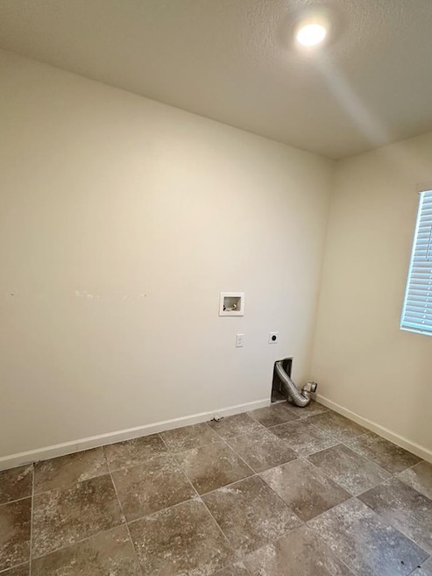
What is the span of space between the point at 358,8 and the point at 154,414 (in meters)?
2.73

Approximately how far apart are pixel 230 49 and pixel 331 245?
198 centimetres

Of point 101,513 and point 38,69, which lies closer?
point 101,513

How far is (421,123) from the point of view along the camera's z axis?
2138mm

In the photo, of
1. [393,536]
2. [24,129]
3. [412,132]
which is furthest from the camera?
[412,132]

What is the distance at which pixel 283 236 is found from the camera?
272 centimetres

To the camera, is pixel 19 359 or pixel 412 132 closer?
pixel 19 359

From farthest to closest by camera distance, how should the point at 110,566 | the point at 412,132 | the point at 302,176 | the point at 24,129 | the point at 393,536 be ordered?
1. the point at 302,176
2. the point at 412,132
3. the point at 24,129
4. the point at 393,536
5. the point at 110,566

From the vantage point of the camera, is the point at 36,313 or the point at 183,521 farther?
the point at 36,313

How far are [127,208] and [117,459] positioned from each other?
1836 mm

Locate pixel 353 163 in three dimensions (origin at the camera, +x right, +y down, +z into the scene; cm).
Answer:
(135, -119, 280)

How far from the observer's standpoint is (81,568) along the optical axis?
3.78 ft

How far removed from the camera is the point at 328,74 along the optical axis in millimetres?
1703

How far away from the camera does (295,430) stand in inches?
94.1

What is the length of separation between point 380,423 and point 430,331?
95 centimetres

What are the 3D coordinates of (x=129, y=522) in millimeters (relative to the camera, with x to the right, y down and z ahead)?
(-482, 1314, 1394)

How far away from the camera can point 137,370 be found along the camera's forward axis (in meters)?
2.15

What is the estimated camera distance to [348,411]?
267cm

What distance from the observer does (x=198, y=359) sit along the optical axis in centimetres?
240

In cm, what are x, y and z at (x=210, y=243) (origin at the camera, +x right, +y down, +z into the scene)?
(-4, -35, 235)

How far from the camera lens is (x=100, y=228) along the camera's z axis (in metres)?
1.95

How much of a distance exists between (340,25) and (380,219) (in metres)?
1.59

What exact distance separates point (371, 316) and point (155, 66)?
2.54 meters
